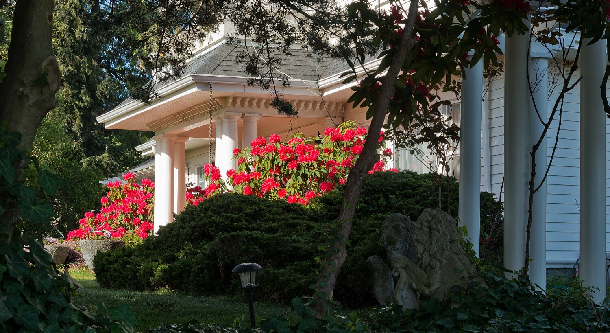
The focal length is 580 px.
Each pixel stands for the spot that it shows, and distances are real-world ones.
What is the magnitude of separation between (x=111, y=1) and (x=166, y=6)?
65cm

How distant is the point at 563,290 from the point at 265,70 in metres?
7.10

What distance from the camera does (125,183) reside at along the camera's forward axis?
19750 millimetres

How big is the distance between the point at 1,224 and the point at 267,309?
4045 millimetres

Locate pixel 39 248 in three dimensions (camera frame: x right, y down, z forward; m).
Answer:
(-1.24, 0.38, 2.71)

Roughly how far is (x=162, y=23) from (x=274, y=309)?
3.66 m

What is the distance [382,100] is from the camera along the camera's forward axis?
120 inches

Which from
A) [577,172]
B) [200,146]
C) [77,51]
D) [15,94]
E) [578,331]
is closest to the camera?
[15,94]

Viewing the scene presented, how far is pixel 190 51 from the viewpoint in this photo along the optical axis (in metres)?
7.95

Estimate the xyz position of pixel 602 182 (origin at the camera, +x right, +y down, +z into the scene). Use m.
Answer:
(2.54, 0.14, 4.97)

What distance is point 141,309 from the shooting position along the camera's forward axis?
20.4 feet

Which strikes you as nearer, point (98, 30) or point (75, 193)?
point (98, 30)

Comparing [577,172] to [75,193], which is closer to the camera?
[577,172]

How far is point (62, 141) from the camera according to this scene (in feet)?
76.4

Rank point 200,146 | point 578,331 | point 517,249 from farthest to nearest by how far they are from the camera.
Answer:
1. point 200,146
2. point 517,249
3. point 578,331

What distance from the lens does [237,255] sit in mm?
7555

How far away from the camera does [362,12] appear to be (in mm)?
3744

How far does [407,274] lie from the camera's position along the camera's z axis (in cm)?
449

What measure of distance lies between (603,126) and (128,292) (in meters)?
6.27

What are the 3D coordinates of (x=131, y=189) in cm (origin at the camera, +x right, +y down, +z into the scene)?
(-488, 66, 1638)

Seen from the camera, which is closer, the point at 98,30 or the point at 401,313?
the point at 401,313

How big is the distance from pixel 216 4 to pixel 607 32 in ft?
14.9

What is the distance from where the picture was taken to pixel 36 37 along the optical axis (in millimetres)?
2977
